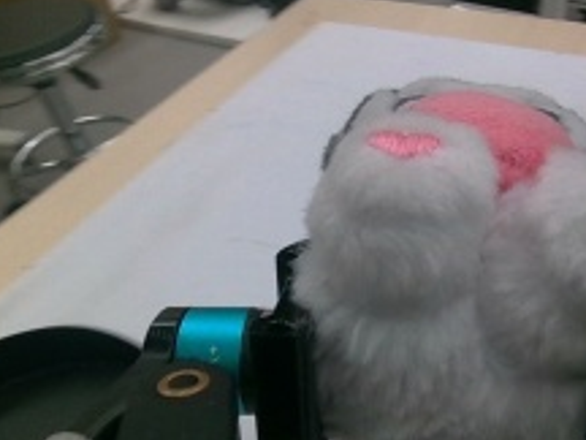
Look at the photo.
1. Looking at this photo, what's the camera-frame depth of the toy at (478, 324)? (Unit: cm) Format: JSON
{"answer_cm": 7.4}
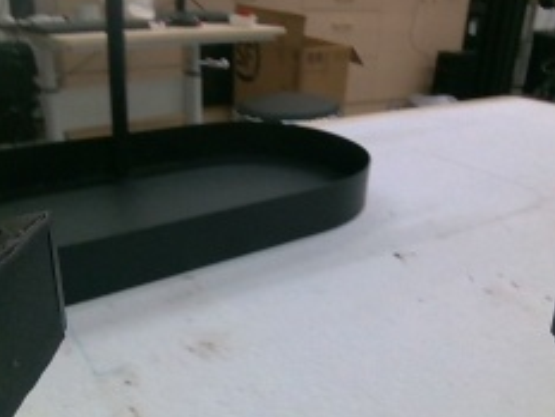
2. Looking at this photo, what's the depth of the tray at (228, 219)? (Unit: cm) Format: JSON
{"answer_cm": 26.3}
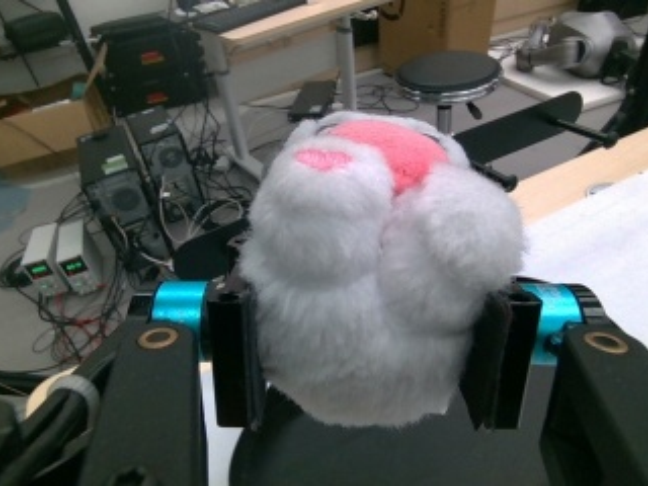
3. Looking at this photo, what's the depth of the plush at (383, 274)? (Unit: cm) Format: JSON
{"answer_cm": 8.0}
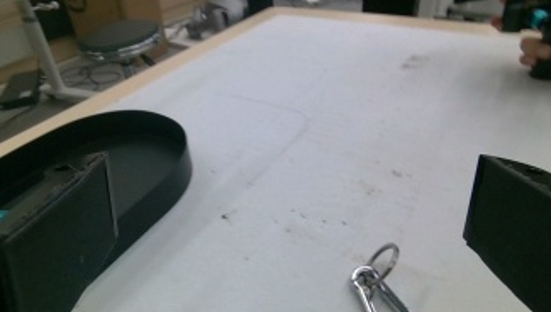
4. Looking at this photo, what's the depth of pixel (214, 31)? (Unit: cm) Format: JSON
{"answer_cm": 242.7}
